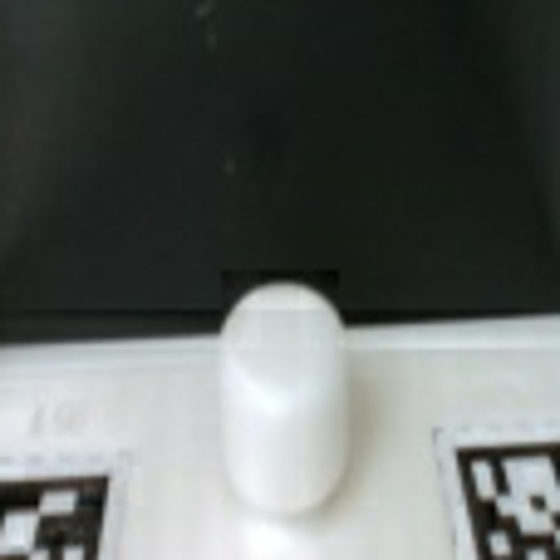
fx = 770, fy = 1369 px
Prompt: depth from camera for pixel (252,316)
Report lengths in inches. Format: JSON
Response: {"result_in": 4.4}

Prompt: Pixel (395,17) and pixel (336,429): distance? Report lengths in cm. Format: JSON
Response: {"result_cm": 4.1}

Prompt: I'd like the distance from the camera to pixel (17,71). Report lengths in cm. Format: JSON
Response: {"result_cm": 12.6}

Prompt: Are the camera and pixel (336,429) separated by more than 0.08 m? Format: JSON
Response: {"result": true}

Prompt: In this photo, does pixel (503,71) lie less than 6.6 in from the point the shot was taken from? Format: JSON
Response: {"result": true}

